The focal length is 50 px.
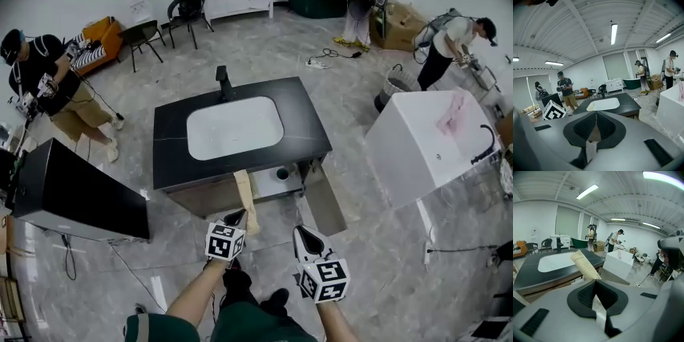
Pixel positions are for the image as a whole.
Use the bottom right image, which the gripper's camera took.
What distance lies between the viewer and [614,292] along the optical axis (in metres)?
0.066

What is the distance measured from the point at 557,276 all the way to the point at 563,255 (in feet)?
1.207

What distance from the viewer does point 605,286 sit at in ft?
0.242

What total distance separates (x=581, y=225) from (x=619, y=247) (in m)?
3.476

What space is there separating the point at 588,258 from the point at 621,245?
12.847 feet

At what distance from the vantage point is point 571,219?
98.07 inches

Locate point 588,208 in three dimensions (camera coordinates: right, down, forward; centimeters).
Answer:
(-60.7, -332.4, 262.6)

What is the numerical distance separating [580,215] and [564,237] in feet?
6.604

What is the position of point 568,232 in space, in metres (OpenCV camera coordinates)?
(-1.941, -1.595, 2.727)

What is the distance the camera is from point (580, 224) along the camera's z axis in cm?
309.1

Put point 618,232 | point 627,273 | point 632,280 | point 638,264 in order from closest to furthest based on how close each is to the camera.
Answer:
1. point 627,273
2. point 632,280
3. point 618,232
4. point 638,264

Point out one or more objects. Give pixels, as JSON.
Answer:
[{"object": "tube", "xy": [584, 265]}]

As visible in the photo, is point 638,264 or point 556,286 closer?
point 556,286

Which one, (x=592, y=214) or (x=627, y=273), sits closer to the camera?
(x=627, y=273)

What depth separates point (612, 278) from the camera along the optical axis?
1.743 feet

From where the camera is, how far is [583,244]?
320.5 centimetres

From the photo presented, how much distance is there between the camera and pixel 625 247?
4.519 meters

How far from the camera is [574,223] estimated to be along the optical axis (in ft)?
9.237
